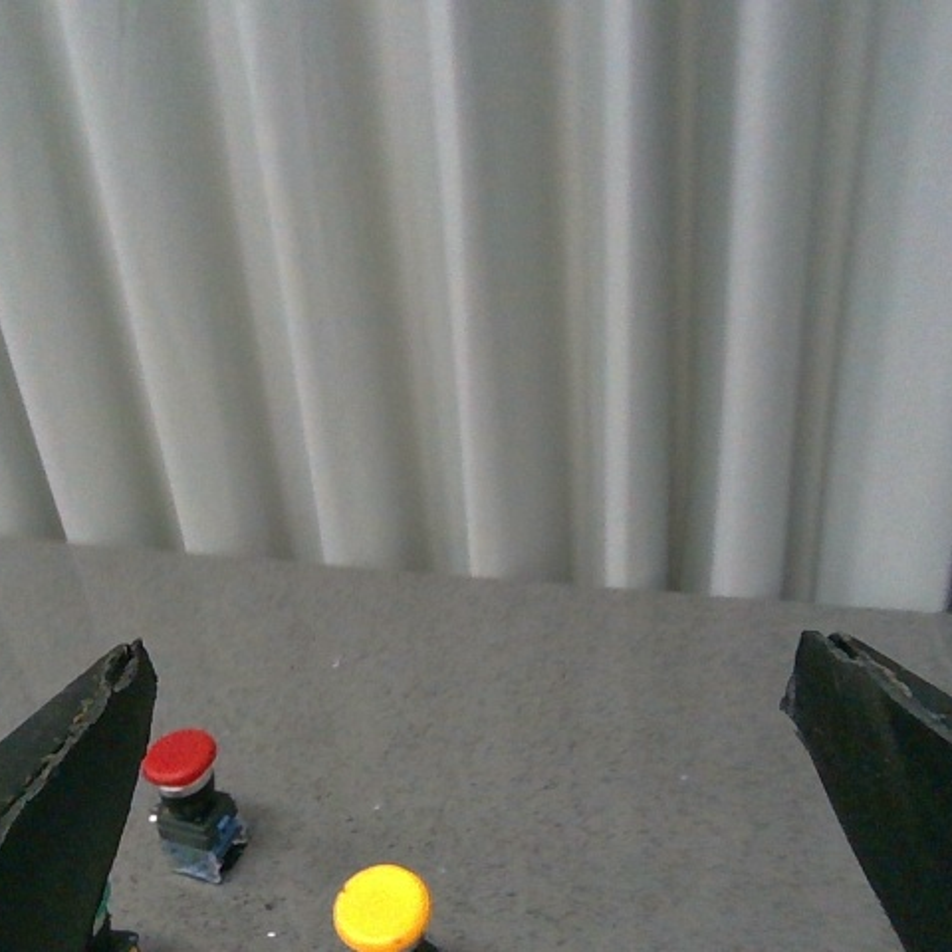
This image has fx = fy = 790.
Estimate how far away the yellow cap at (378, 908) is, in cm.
31.6
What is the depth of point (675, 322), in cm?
57.7
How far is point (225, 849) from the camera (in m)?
0.42
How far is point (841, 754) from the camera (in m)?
0.09
